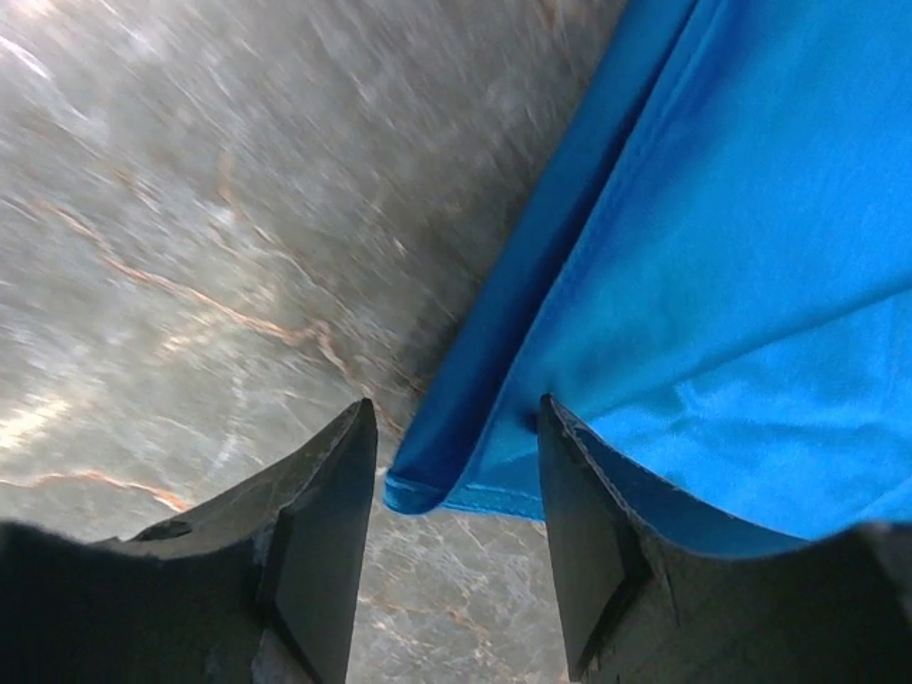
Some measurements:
In the direction the gripper is pointing, how far off is the cloth at x=778, y=285, in inches? Roughly is fine. Around 1 inch to go.
Is the gripper to the left of the cloth at x=778, y=285 in the image? Return a boolean. True
